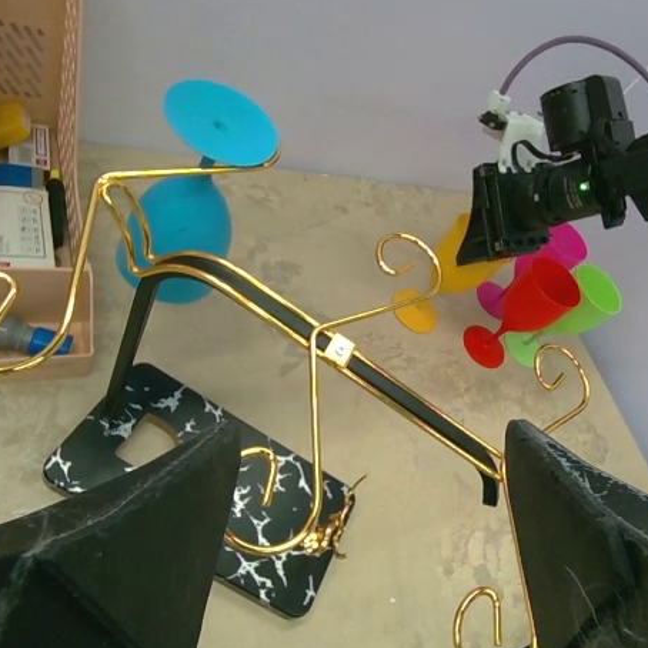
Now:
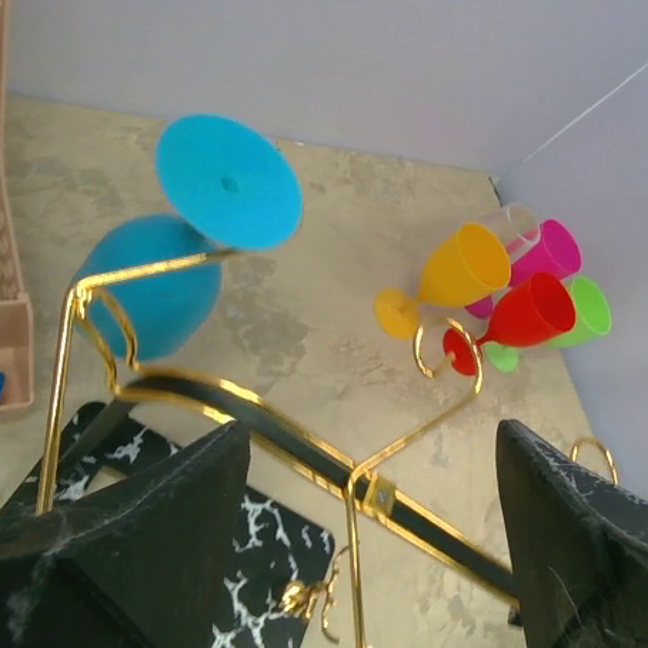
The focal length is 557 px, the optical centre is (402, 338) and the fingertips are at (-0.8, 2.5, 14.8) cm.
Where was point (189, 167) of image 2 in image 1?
[189, 111]
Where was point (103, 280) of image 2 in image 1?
[122, 174]
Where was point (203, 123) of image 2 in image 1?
[201, 85]
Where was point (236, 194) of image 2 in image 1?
[225, 132]
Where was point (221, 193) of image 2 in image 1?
[214, 130]
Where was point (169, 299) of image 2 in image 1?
[183, 232]
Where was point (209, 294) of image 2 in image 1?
[221, 235]
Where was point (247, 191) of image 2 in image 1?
[235, 132]
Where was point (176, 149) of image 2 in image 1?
[180, 100]
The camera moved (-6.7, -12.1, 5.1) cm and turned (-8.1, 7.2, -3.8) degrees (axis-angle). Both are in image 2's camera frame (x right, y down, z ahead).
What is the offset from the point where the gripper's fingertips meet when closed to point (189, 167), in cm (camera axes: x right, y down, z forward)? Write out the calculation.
Match in image 1: (189, 111)
Lens distortion: small
Corrected for the turn = (189, 111) rotated by (8.1, -7.2, 3.8) degrees = (105, -23)
Parallax in y = -23 - 167 = -190 px
Pixels from centre = -23 - 338 = -361 px
Depth = (focal length * move down - pixels from centre * move ahead) / parallax = (557 * (-12.1) - (-361) * 5.1) / (-190) = (-6739.7 - (-1841.1)) / (-190) = -4898.6 / (-190) = 25.8 cm
Right of the camera: about -10.0 cm
Down from the camera: about -8.0 cm
Offset = (right, down, depth) - fingertips = (-10.0, -8.0, 25.8) - (-0.8, 2.5, 14.8) = (-9.2, -10.5, 11.0) cm
Between the fingers? no
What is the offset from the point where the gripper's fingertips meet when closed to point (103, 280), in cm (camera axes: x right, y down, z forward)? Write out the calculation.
Match in image 1: (122, 174)
Lens distortion: small
Corrected for the turn = (122, 174) rotated by (8.1, -7.2, 3.8) degrees = (24, 43)
Parallax in y = 43 - 280 = -237 px
Pixels from centre = 43 - 338 = -295 px
Depth = (focal length * move down - pixels from centre * move ahead) / parallax = (557 * (-12.1) - (-295) * 5.1) / (-237) = (-6739.7 - (-1504.5)) / (-237) = -5235.2 / (-237) = 22.1 cm
Right of the camera = (x - centre x) * depth / focal length = (103 - 402) * 22.1 / 557 = -11.9 cm
Down from the camera = (y - centre y) * depth / focal length = (280 - 338) * 22.1 / 557 = -2.3 cm
Offset = (right, down, depth) - fingertips = (-11.9, -2.3, 22.1) - (-0.8, 2.5, 14.8) = (-11.1, -4.8, 7.3) cm
Between the fingers? no
